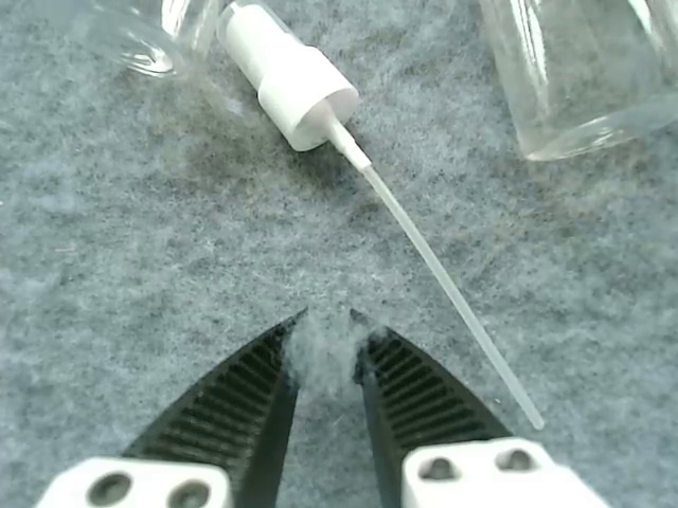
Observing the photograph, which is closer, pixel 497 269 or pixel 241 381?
pixel 241 381

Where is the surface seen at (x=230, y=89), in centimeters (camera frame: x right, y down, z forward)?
(-3.3, -5.0, 14.5)

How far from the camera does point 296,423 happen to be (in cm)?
13.3

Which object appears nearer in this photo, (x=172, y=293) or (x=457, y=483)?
(x=457, y=483)

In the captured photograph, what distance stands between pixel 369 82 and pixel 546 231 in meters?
0.07

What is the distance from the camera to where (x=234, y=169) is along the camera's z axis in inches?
5.60

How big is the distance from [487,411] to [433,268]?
50mm

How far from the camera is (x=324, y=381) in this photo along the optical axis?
124 millimetres

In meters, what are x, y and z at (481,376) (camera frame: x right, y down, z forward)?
(0.039, 0.034, 0.133)

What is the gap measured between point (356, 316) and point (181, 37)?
0.329ft

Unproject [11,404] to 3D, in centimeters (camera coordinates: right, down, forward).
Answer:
(-9.6, 4.4, 13.9)

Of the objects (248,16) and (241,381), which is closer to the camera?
(241,381)

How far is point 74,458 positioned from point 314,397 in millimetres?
71

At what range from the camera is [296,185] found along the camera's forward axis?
14.1cm

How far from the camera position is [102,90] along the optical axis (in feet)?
0.48

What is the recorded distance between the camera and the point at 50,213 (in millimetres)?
144

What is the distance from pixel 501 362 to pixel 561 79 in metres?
0.08

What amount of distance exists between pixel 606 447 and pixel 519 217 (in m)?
0.07

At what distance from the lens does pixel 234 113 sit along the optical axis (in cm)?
14.4

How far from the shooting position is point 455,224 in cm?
13.7

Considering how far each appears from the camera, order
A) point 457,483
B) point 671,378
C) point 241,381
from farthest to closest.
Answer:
point 671,378 → point 241,381 → point 457,483

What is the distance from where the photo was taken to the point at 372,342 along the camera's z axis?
120mm

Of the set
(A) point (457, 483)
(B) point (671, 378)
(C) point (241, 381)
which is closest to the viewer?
(A) point (457, 483)
